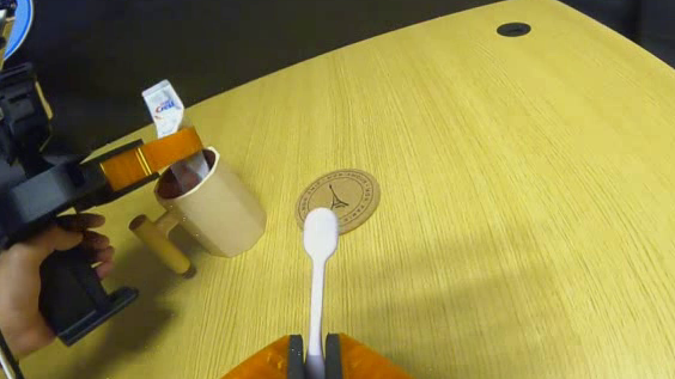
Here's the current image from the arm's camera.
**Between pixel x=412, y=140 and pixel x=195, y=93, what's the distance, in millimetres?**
460

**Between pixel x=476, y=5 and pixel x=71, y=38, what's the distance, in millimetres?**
721

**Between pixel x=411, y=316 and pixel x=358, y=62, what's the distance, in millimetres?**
448

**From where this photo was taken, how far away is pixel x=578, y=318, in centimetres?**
21.0

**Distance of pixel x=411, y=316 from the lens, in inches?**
10.4

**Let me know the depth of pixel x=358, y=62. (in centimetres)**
56.8

